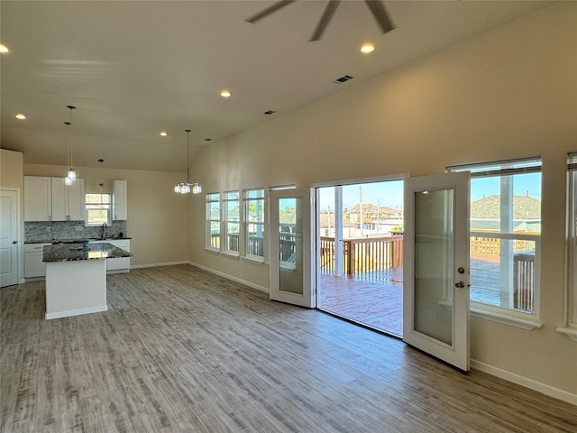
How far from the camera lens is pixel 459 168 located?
3572 millimetres

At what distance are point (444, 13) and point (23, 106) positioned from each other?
6.44 m

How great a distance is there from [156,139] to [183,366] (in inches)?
244

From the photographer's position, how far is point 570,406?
2.71 m

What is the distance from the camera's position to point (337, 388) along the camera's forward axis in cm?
301

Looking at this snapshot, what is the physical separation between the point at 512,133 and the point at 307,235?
10.5 feet

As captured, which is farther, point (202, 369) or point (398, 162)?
point (398, 162)

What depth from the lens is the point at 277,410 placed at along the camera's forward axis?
2.68m

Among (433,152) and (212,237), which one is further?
(212,237)

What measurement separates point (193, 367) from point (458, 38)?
448 cm

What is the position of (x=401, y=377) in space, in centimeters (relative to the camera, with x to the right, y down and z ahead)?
(112, 160, 319)

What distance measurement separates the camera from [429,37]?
3344 millimetres

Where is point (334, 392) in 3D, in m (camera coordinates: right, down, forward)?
(0.42, 1.61, 2.94)

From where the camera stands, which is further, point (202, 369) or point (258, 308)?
point (258, 308)

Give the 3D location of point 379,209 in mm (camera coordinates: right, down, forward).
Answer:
(2920, -218, 10367)

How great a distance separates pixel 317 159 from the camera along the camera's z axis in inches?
211

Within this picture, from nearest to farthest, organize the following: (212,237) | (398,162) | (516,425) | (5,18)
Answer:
(516,425), (5,18), (398,162), (212,237)

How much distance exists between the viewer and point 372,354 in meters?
3.73

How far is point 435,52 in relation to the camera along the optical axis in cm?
366

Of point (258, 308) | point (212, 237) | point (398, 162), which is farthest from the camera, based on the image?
point (212, 237)

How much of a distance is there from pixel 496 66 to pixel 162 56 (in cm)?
355

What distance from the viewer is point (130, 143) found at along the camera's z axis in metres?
8.23

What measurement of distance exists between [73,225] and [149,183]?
228 cm
